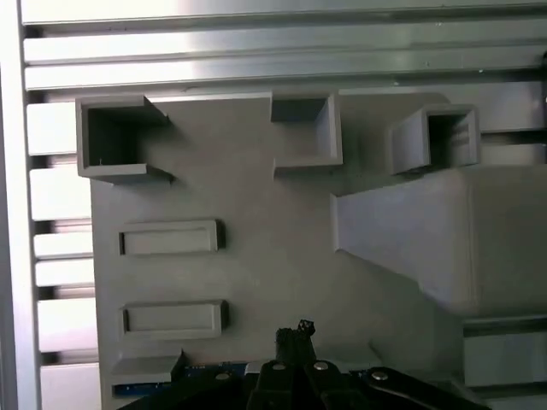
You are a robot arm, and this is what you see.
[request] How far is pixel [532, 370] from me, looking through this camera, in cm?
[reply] 21.0
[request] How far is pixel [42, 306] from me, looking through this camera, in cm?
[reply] 20.1
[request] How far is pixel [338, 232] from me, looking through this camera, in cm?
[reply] 19.6
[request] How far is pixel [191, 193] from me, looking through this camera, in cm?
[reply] 19.8
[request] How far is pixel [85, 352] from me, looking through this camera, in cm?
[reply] 20.4
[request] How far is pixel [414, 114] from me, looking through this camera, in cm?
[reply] 17.0
